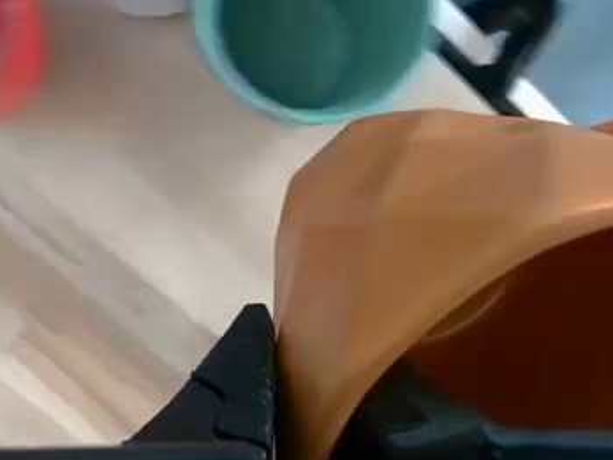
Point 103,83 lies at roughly 0.289m from the camera.
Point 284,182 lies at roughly 0.315m from the camera.
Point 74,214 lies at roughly 0.296m from the camera.
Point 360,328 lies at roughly 0.075m from the camera.
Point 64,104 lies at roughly 0.286m from the camera.
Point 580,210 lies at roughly 0.066m from the camera.
